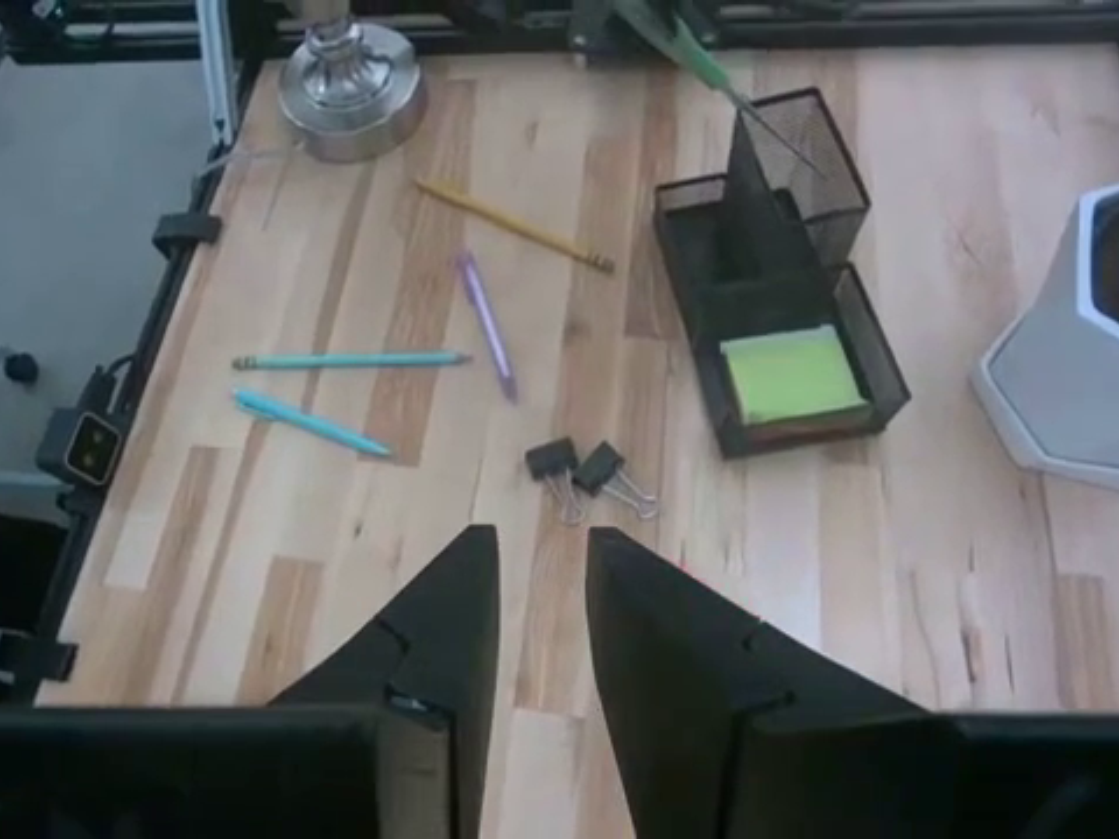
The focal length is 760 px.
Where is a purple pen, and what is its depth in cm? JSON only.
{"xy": [465, 257], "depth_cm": 59.8}
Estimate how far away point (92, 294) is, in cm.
176.9
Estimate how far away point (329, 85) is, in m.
0.632
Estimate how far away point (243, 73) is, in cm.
72.3
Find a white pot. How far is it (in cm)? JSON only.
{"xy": [1099, 399], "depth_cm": 38.6}
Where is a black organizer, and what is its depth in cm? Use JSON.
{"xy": [761, 222], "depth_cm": 49.8}
